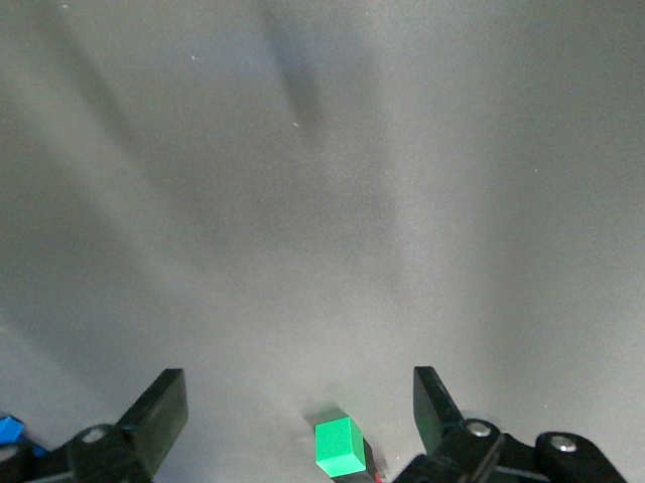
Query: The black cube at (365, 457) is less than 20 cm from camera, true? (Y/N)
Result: N
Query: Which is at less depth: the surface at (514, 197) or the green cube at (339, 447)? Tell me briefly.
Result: The surface at (514, 197) is closer.
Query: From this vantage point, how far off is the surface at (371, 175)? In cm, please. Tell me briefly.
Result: 21.2 cm from the camera.
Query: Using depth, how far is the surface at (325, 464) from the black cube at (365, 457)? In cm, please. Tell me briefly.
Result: I get 4.4 cm.
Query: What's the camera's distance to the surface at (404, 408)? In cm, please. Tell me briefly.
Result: Somewhere near 35.6 cm.
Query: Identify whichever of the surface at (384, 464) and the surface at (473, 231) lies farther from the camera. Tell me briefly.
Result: The surface at (384, 464) is further away.
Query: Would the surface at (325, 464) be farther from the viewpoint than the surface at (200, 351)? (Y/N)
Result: Y
